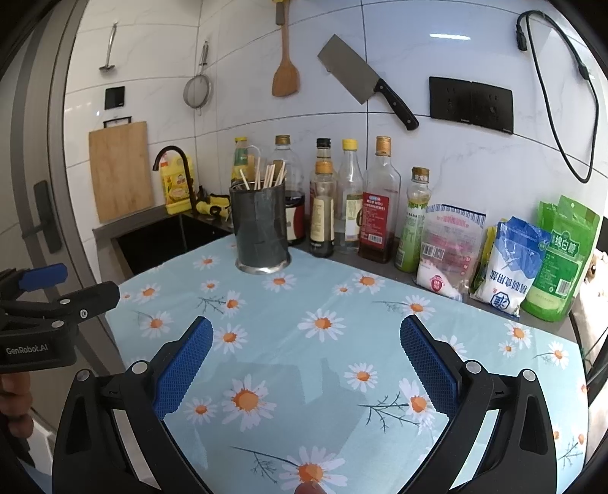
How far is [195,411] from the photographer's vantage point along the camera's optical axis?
0.189 meters

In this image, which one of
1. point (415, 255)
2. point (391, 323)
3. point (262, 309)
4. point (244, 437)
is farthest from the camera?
point (415, 255)

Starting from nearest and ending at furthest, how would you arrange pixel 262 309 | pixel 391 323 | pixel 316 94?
pixel 391 323, pixel 262 309, pixel 316 94

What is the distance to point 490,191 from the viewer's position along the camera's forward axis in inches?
12.73

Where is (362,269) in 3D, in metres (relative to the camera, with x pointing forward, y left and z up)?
(0.454, -0.117, -0.034)

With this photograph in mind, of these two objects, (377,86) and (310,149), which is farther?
(310,149)

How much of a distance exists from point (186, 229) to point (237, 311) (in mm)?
658

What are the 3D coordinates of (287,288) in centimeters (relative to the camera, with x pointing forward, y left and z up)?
(40.0, 2.7, -6.1)

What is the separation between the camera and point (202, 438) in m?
0.161

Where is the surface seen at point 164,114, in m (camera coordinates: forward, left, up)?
(0.716, 0.574, 0.570)

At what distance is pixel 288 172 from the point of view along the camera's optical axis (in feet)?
1.608

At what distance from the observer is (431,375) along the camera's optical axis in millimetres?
74

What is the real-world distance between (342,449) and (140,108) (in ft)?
3.657

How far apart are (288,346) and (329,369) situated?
0.207 ft

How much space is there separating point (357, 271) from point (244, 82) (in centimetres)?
66.5

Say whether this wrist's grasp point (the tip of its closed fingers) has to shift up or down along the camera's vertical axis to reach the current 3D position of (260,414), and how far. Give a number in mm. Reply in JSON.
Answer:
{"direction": "down", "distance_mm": 128}

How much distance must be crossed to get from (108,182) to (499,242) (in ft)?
3.706

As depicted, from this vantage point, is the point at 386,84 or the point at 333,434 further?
the point at 386,84

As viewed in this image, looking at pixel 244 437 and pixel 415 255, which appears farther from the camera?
pixel 415 255

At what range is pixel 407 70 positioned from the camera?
32.4 centimetres

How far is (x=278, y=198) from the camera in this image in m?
0.409

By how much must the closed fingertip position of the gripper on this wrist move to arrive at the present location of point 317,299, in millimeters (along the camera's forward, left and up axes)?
(243, -21, -39)

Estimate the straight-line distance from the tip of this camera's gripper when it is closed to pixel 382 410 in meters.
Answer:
0.165

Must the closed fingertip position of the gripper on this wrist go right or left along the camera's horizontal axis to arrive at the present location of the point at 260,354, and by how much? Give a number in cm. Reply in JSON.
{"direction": "left", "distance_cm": 5.5}

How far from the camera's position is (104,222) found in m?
0.652

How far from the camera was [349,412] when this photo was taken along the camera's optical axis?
0.196 metres

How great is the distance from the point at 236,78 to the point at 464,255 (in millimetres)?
808
